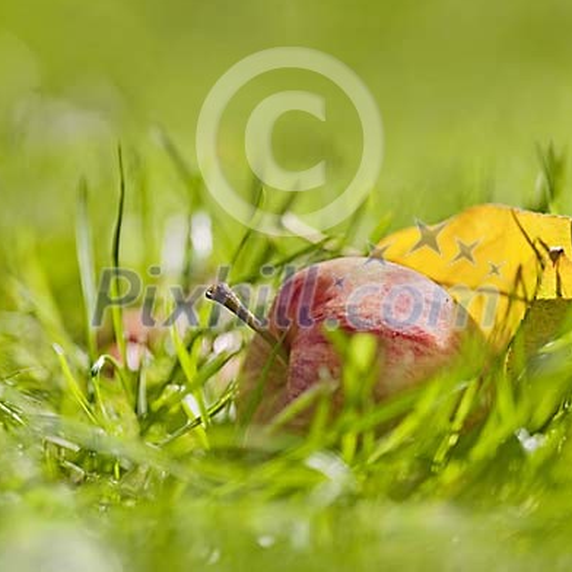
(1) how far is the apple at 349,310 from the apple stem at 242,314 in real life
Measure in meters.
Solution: 0.03 m
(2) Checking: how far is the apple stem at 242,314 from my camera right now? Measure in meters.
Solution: 0.52 m
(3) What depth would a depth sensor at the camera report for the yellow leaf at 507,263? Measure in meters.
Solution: 0.53 m
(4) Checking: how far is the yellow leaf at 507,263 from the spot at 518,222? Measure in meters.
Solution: 0.01 m
